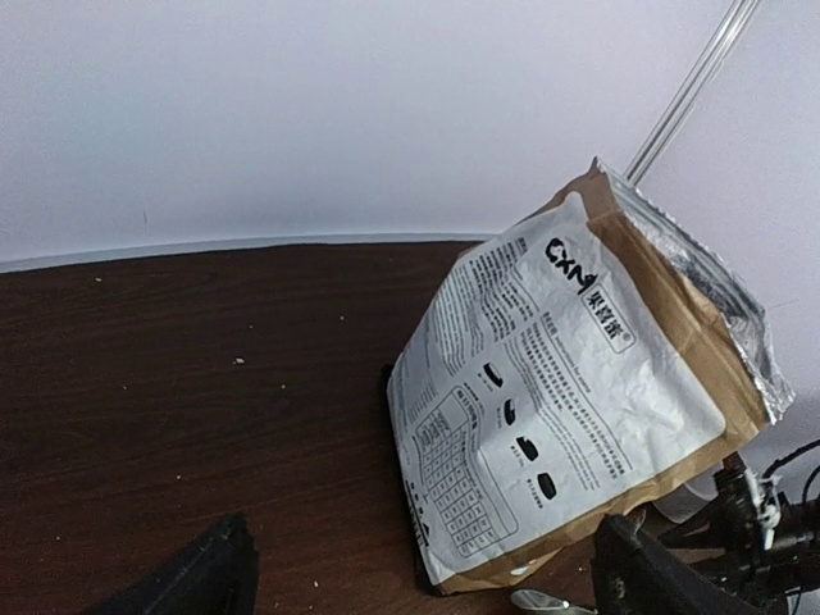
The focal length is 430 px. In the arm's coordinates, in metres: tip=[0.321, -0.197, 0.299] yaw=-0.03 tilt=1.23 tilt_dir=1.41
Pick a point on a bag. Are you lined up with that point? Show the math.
Bag: at (551, 397)
Going straight down, the gripper lands: below the picture
Offset right in the picture ≈ 0.103 m
Offset up in the picture ≈ 0.110 m
Picture right, in the arm's axes = (cos(yaw), sin(yaw)) = (cos(-0.03), sin(-0.03)) = (1.000, -0.030)
Picture up, in the arm's axes = (-sin(yaw), cos(yaw)) = (0.030, 1.000)
Move = offset right × picture right + offset up × picture up = 0.103 × (1.000, -0.030) + 0.110 × (0.030, 1.000) = (0.106, 0.107) m
Target = tip + move = (0.321, -0.197) + (0.106, 0.107) = (0.427, -0.090) m
Distance to move = √(0.106² + 0.107²) = 0.151 m
Lined up (within 0.02 m)? 0.151 ≥ 0.02, so no
